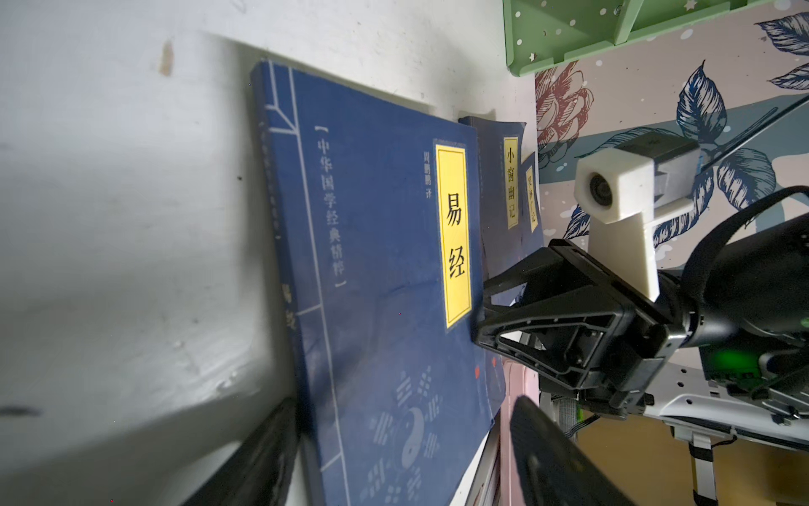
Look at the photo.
side offset from the jaws to the yellow label at <451, 157> ... 1.1 in right
Image-frame vertical shift to point the gripper at the book at <372, 167> ... Up
Wrist image vertical direction from the gripper axis for the yellow label at <451, 157> ... Up
approach-axis distance from the gripper tips to the book at <372, 167> ... 2.0 in
required lateral move for the book at <372, 167> ... Left
the yellow label at <451, 157> offset from the fingertips along pointing direction ... 4.0 in
